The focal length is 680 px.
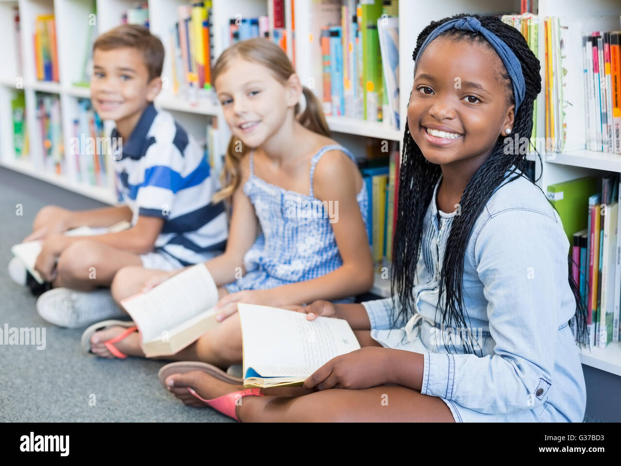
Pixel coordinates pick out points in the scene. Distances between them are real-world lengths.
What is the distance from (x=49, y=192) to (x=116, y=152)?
1192 mm

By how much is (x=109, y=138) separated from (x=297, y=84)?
100 cm

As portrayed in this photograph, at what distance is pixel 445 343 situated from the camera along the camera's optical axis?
99 cm

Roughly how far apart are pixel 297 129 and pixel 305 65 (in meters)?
0.20

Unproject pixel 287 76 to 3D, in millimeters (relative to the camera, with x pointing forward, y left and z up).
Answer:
(1370, 46, 313)

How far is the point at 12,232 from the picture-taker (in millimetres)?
2382

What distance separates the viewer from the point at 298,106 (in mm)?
1449

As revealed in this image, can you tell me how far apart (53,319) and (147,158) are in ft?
1.43

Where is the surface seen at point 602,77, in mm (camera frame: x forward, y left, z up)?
(1065, -456, 243)

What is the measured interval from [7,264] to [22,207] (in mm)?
624

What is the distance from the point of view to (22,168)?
9.16ft

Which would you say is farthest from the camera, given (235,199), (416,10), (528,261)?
(235,199)

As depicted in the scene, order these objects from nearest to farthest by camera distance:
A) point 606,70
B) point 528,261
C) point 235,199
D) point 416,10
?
point 528,261 → point 606,70 → point 416,10 → point 235,199

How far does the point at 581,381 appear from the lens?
0.96m

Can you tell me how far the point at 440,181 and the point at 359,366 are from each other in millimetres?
328

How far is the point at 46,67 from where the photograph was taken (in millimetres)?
2538

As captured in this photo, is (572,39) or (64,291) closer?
(572,39)

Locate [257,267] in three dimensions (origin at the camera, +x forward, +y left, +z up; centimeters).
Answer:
(150, 12, -8)

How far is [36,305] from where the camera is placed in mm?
1709

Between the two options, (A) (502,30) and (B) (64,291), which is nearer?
(A) (502,30)

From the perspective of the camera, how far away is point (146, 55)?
1.67m

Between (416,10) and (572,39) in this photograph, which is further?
(416,10)

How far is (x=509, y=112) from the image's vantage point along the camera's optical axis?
923 millimetres
